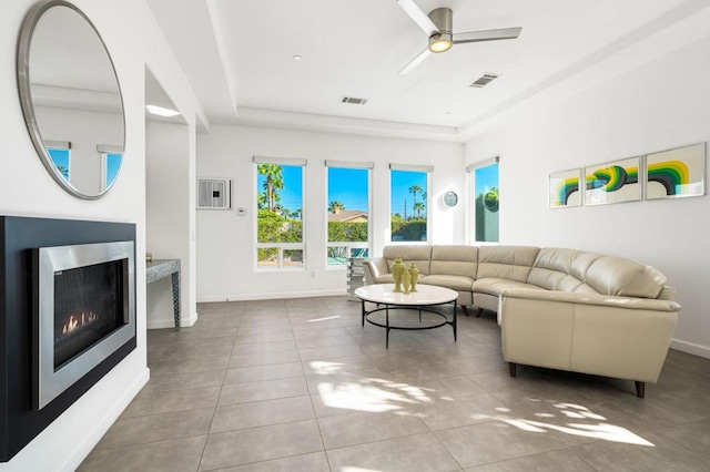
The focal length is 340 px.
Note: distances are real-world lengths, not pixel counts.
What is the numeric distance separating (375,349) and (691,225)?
10.2 ft

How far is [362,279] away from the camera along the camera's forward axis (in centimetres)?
544

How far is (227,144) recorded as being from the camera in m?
5.44

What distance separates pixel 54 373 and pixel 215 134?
465 centimetres

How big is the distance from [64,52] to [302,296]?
4.57 meters

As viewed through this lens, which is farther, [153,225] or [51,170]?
[153,225]

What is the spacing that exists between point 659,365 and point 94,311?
3420mm

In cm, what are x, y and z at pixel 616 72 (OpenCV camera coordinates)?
(279, -175, 366)

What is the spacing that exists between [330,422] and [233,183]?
435 cm

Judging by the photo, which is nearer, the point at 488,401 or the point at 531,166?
the point at 488,401

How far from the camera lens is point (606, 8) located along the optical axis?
2.77 metres

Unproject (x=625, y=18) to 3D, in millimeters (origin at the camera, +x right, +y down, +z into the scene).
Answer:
(2285, -1844, 2898)

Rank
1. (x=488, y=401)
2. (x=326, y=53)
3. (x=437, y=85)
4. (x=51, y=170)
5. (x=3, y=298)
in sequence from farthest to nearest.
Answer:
(x=437, y=85) > (x=326, y=53) > (x=488, y=401) > (x=51, y=170) > (x=3, y=298)

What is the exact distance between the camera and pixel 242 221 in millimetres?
5520

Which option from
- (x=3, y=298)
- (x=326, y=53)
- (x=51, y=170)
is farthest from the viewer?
(x=326, y=53)

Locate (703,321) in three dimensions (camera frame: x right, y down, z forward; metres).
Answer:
(3.12, 0.77, 3.06)

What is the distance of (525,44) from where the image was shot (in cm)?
334

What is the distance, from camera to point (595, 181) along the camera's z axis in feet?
13.2

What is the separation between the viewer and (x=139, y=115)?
239 cm

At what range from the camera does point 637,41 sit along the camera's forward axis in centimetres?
308

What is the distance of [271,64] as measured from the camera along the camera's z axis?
376 centimetres

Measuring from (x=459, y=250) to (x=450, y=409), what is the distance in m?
3.34

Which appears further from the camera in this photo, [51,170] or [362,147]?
[362,147]
